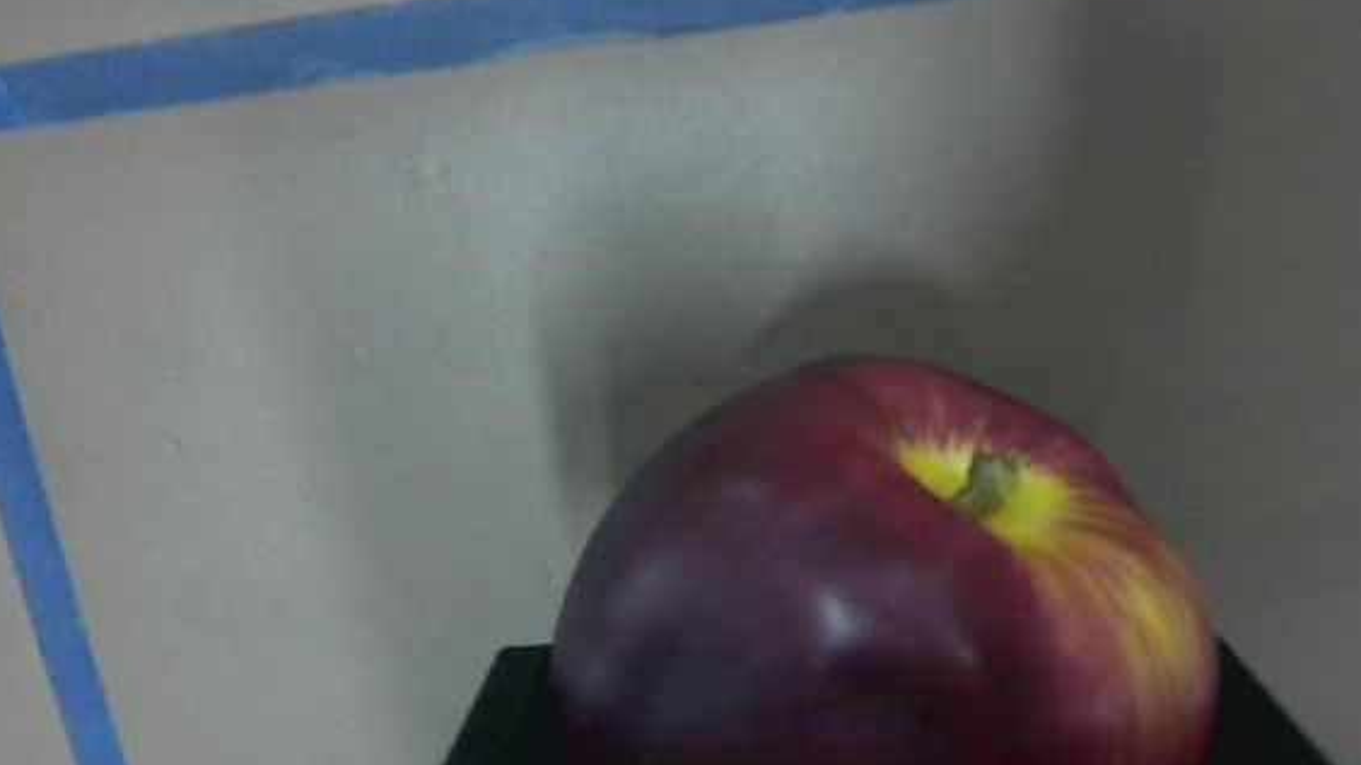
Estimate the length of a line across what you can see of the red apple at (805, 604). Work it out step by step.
True size ≈ 8.6 cm
Edges: (563, 604), (1200, 604)
Size in pixels = 1200 − 563 = 637 px
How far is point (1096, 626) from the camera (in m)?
0.140
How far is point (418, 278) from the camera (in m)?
0.171
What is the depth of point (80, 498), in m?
0.186
